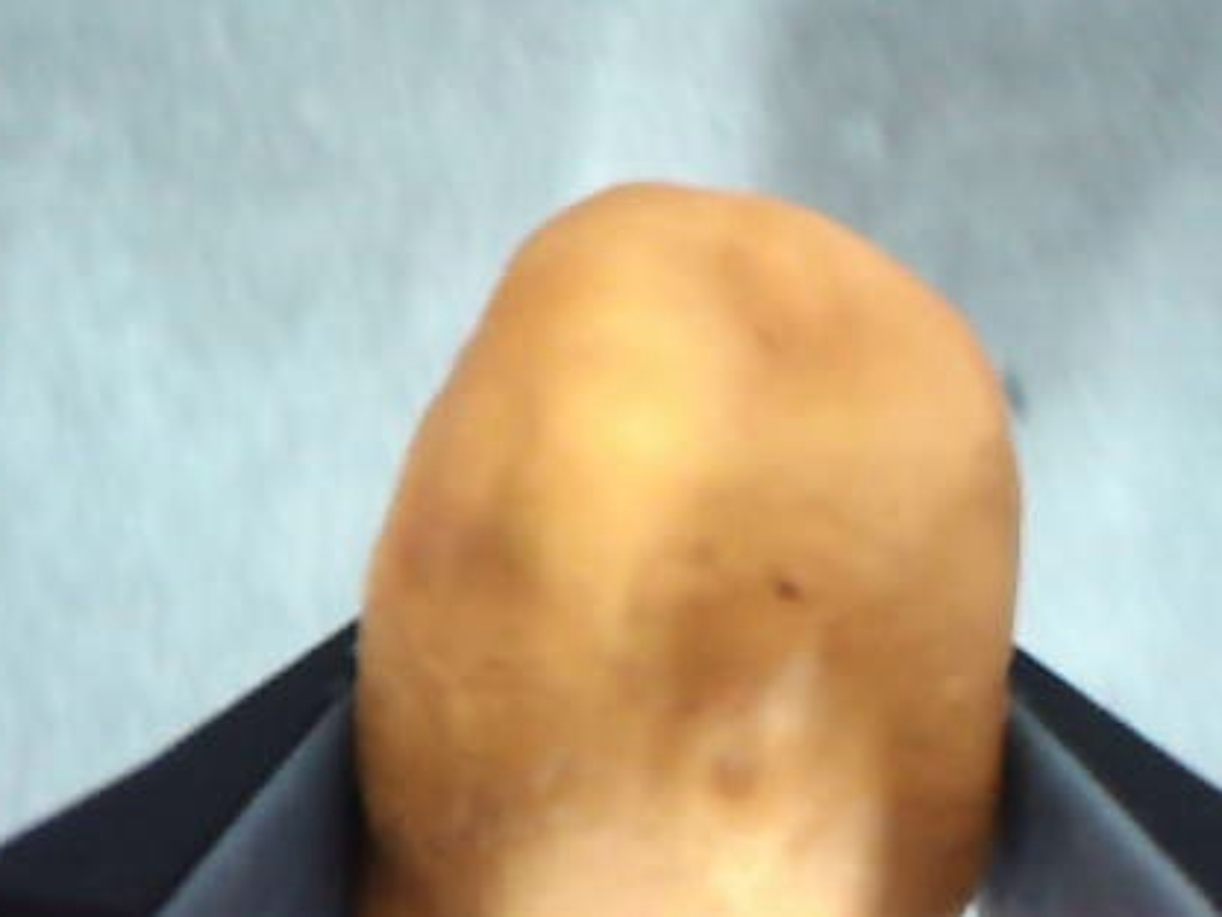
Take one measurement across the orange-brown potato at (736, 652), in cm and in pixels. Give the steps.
True size ≈ 5.0 cm
Opposite edges: (362, 634), (1007, 665)
Size in the image = √((1007 - 362)² + (665 - 634)²) = 646 px
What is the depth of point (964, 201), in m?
0.21
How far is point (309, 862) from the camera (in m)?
0.10
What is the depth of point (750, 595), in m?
0.09
